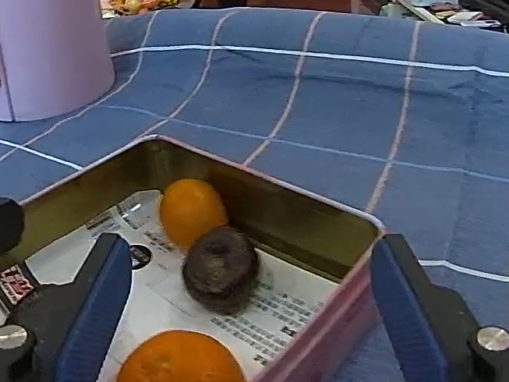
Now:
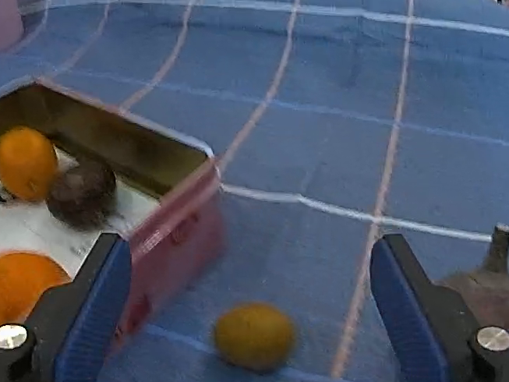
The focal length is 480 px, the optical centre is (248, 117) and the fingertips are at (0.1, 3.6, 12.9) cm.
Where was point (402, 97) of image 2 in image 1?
out of view
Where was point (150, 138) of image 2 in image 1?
[302, 205]
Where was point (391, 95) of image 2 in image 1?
out of view
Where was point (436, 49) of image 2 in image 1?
out of view
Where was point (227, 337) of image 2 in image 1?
out of view
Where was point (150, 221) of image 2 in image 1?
[335, 298]
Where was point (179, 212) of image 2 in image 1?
[357, 287]
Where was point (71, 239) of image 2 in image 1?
[210, 310]
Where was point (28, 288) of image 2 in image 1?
[198, 373]
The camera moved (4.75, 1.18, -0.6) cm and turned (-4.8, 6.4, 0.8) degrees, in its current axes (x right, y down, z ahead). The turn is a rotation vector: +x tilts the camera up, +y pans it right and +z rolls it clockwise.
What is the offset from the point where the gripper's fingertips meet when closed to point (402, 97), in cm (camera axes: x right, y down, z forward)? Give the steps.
Match in image 1: out of view, so can't triangulate
Depth ≈ 31.4 cm
Right of the camera ≈ 10.5 cm
Down from the camera ≈ -1.3 cm
From the fingertips = (right, down, depth) − fingertips = (10.5, -1.3, 31.4) − (0.1, 3.6, 12.9) = (10.4, -4.9, 18.5) cm
Is that point where the fingertips would close? no
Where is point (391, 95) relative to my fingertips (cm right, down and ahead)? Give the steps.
Match in image 1: out of view, so can't triangulate
Depth ≈ 31.7 cm
Right of the camera ≈ 9.8 cm
Down from the camera ≈ -1.5 cm
From the fingertips = (right, down, depth) − fingertips = (9.8, -1.5, 31.7) − (0.1, 3.6, 12.9) = (9.7, -5.1, 18.8) cm
Is that point where the fingertips would close? no
